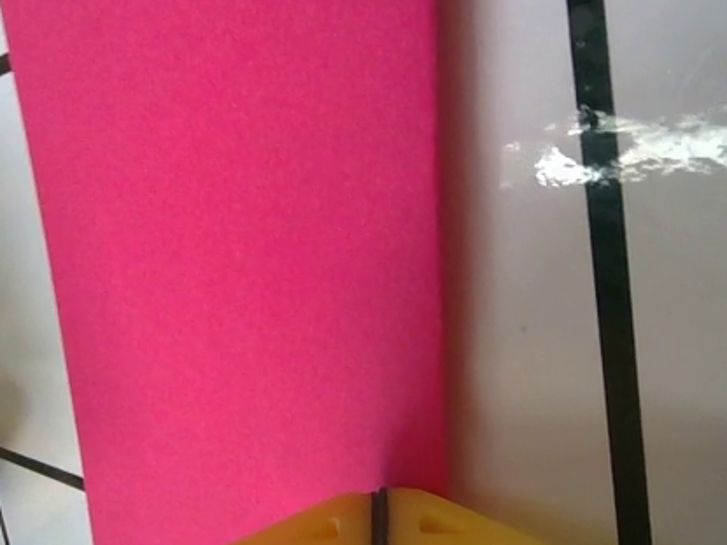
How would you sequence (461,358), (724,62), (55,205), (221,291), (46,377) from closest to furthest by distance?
(724,62), (461,358), (221,291), (55,205), (46,377)

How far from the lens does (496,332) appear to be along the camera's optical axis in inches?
3.35

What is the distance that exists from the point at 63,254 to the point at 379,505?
88 millimetres

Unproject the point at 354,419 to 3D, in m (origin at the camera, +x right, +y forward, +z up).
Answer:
(-0.001, 0.098, -0.021)

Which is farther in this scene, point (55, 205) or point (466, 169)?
point (55, 205)

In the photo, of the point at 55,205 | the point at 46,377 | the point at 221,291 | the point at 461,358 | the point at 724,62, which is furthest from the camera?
the point at 46,377

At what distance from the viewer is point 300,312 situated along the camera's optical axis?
9.9 centimetres

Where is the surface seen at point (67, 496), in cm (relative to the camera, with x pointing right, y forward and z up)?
(-7.7, 17.9, -5.9)

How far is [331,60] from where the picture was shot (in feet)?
0.277

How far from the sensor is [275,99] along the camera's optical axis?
92 millimetres

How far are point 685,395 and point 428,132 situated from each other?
0.040 metres

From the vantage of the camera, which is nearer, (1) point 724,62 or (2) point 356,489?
(1) point 724,62

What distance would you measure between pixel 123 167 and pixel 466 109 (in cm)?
6.6

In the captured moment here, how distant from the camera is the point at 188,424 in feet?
0.411

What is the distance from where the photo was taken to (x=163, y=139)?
11.0 cm

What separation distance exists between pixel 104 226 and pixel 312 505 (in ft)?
0.208

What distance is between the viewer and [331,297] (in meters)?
0.094

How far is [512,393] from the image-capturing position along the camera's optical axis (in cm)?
8.6

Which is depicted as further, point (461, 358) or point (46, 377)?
point (46, 377)

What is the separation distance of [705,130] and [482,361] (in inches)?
1.48

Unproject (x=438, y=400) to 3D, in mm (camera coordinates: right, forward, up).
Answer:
(10, 90, -17)

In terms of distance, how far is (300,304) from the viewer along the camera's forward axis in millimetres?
99

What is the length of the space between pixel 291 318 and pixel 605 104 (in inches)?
2.04
